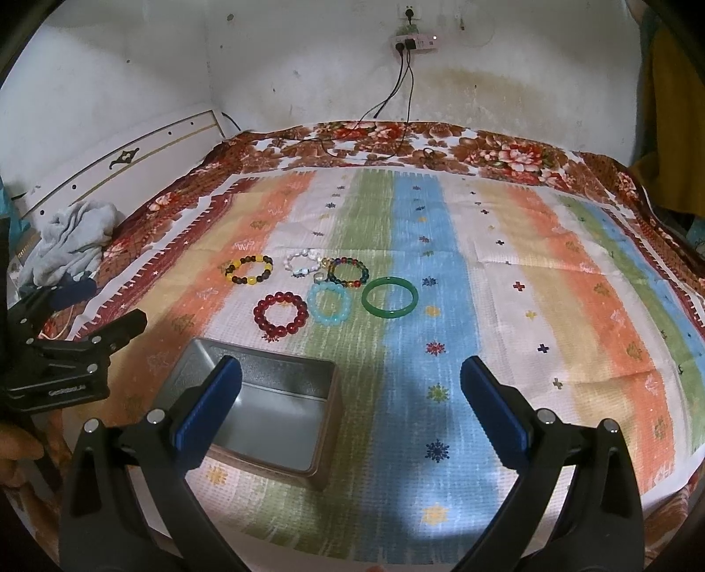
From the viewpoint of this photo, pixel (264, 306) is 34.3 centimeters away.
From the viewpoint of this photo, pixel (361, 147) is 88.8 centimeters away.
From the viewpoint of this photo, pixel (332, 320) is 33.0 centimeters away.
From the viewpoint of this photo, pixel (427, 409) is 22.9 centimeters away.
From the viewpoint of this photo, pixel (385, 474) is 18.5 centimeters away.
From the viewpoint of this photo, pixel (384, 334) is 30.9 centimeters away.
